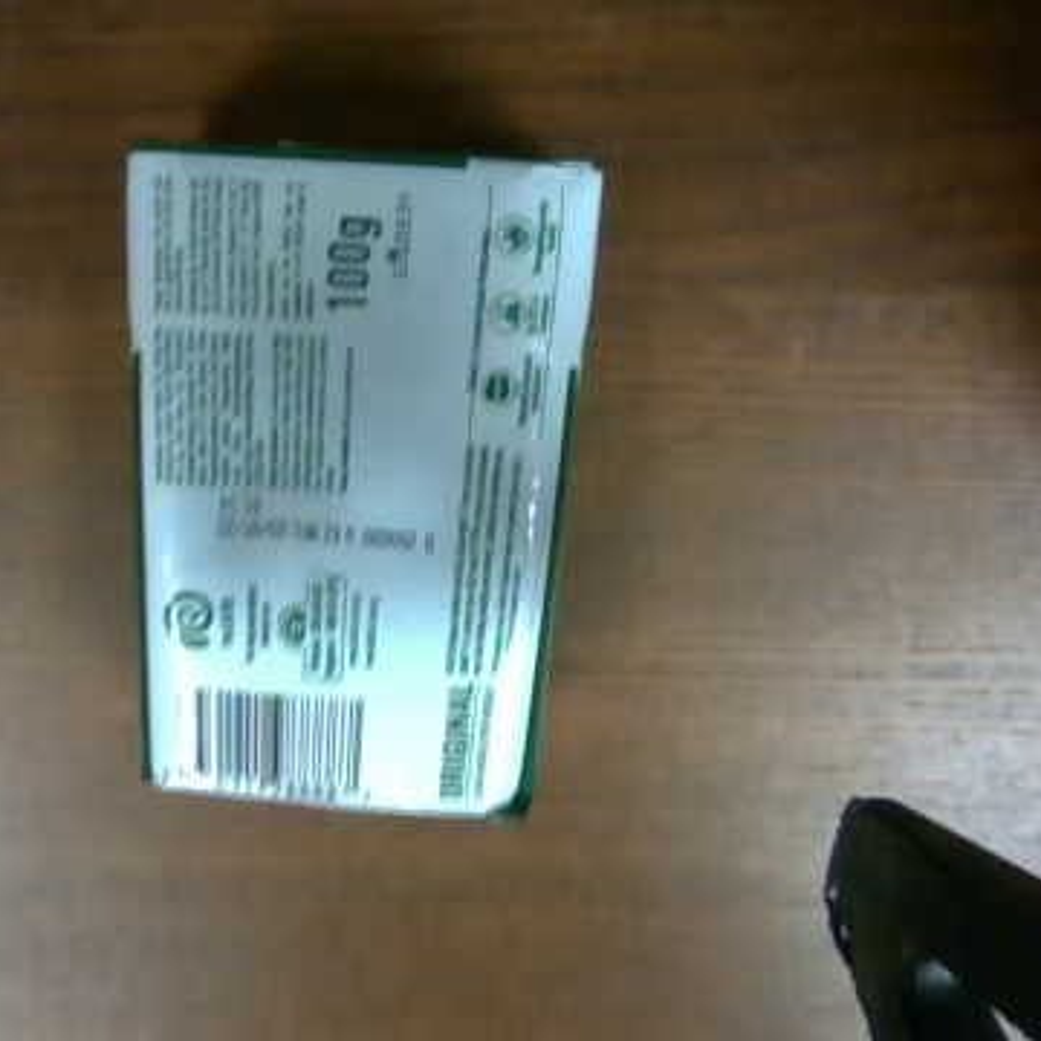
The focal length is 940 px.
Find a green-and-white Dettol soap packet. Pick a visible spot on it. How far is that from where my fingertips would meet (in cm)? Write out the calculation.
Where the fingertips would meet: pixel (389, 855), depth ≈ 9.5 cm
Green-and-white Dettol soap packet: pixel (365, 284), depth ≈ 11.2 cm
Forward = object depth − fingertip depth = 11.2 − 9.5 = 1.7 cm
Right of the fingertips ≈ -0.3 cm
Down from the fingertips ≈ -6.2 cm
Distance = √(forward² + right² + down²) = √(1.7² + (-0.3)² + (-6.2)²) = 6.4 cm
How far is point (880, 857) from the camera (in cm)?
8.7
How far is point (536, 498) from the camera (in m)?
0.12
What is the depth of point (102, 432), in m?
0.15
